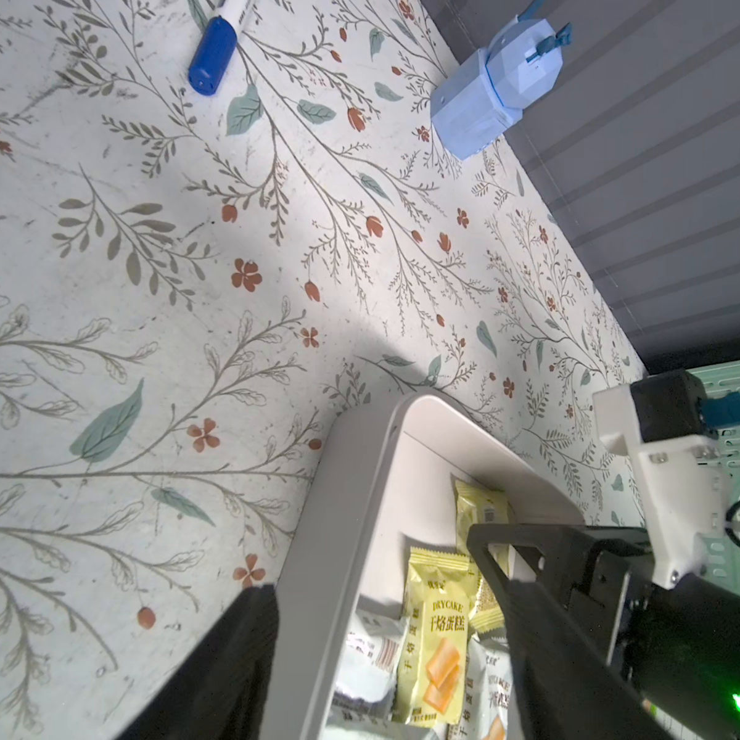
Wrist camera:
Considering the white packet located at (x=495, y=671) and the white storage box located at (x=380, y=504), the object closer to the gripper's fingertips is the white storage box.
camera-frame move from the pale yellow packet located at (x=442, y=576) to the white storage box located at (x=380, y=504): 3.6 cm left, 6.3 cm up and 7.3 cm back
